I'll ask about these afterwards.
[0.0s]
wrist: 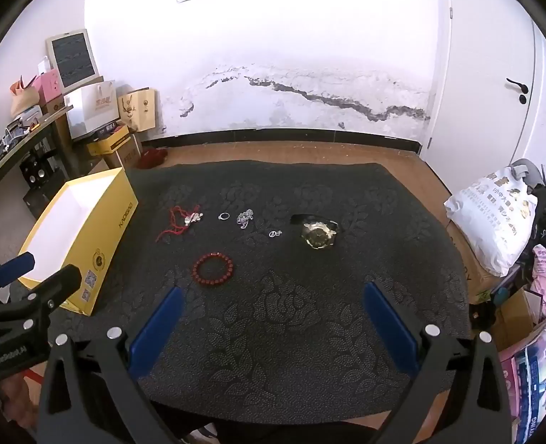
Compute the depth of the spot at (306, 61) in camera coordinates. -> roughly 122.8 centimetres
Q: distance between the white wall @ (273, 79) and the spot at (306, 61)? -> roughly 27.5 centimetres
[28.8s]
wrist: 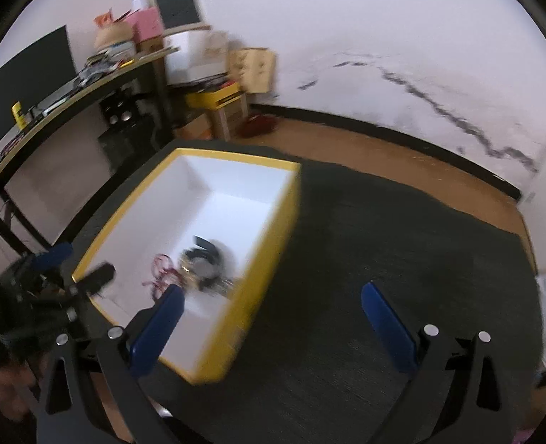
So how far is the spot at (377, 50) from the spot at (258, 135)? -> roughly 104.5 centimetres
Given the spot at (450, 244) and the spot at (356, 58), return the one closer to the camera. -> the spot at (450, 244)
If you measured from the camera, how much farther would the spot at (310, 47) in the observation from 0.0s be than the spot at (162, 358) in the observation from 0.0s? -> roughly 91.4 centimetres
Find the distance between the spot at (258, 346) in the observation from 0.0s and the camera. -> roughly 25.8 centimetres
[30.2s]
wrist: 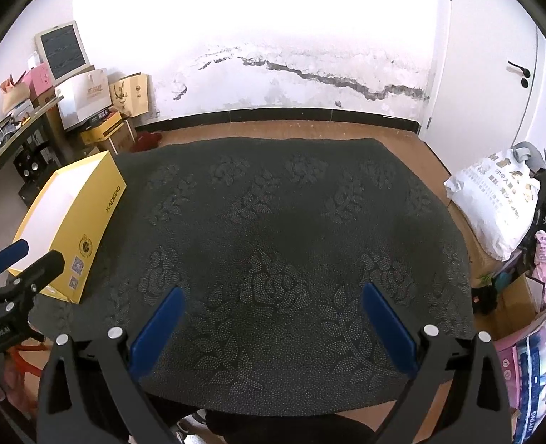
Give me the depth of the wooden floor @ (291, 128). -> roughly 151.0 centimetres
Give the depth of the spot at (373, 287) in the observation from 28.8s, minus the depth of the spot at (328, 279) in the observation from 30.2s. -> -19.1 centimetres
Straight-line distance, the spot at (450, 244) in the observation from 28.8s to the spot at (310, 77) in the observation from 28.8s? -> roughly 144.2 centimetres
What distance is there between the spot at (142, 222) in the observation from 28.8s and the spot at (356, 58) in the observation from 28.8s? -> roughly 149.2 centimetres
